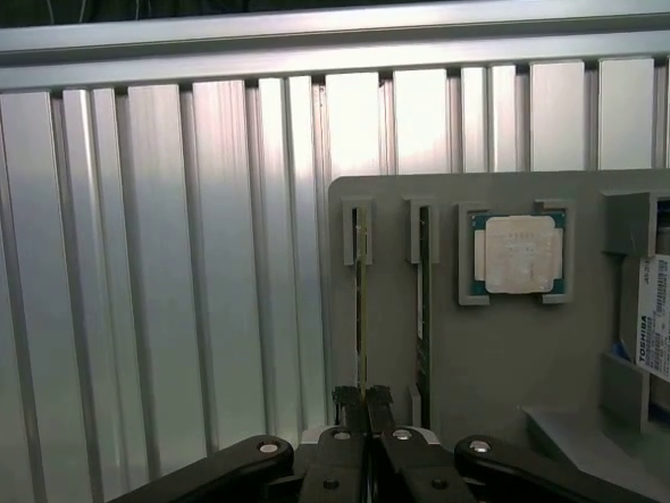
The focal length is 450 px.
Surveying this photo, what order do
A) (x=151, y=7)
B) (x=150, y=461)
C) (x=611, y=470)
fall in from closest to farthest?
(x=611, y=470) < (x=150, y=461) < (x=151, y=7)

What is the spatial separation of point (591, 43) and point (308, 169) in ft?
0.593

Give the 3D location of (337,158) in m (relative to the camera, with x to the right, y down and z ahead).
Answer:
(0.002, -0.056, 0.271)

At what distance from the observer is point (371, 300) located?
0.263 meters

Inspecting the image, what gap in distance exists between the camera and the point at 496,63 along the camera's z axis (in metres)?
0.264

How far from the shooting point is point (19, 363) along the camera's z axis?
0.288 m

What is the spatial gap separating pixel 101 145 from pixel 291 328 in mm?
163

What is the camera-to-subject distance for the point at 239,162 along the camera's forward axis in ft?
0.899

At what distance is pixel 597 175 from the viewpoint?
255mm

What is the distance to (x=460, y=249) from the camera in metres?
0.251

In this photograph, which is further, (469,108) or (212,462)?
(469,108)

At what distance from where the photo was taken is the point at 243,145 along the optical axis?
0.896ft

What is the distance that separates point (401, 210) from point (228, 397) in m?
0.160

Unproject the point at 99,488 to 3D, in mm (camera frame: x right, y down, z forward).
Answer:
(-157, 158, 292)

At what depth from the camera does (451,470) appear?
88 mm

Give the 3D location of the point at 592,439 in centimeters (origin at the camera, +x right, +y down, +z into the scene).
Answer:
(13.7, 10.1, 23.2)

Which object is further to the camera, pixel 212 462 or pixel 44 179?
pixel 44 179

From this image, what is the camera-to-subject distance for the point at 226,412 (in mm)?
284

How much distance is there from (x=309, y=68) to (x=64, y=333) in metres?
0.227

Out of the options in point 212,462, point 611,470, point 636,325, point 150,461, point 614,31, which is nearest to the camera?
point 212,462

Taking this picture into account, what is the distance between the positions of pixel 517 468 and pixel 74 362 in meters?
0.286

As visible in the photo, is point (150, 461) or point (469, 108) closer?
point (469, 108)

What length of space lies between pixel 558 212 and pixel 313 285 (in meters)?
0.146
